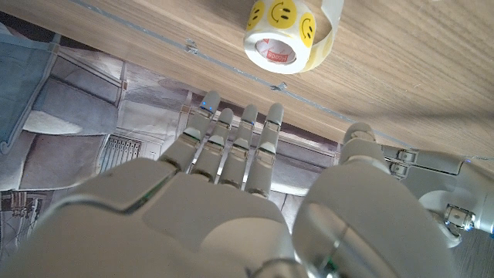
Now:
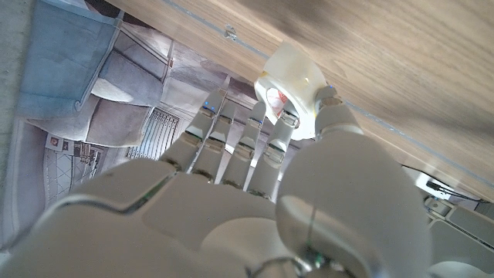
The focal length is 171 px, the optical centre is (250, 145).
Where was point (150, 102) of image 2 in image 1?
[104, 129]
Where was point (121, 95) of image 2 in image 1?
[66, 126]
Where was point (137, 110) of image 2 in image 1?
[89, 141]
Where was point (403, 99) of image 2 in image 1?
[346, 88]
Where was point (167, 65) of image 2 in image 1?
[121, 87]
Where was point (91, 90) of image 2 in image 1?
[23, 126]
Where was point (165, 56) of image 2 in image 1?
[117, 79]
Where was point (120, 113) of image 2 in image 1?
[66, 147]
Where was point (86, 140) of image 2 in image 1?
[19, 187]
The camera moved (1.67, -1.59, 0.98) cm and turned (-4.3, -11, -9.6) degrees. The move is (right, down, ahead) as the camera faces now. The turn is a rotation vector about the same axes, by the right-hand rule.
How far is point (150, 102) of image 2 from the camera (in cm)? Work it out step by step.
Match in image 1: (104, 129)
Lens distortion: small
Corrected for the turn = (104, 129) rotated by (4.3, 11, 9.6) degrees = (157, 100)
Disparity in x = 157 − 150 = 7 px, too small to triangulate
Estimated depth ≈ 57.4 cm
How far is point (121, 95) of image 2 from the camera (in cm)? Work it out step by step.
Match in image 1: (66, 126)
Lens distortion: small
Corrected for the turn = (66, 126) rotated by (4.3, 11, 9.6) degrees = (129, 93)
Disparity in x = 129 − 121 = 8 px, too small to triangulate
Estimated depth ≈ 55.5 cm
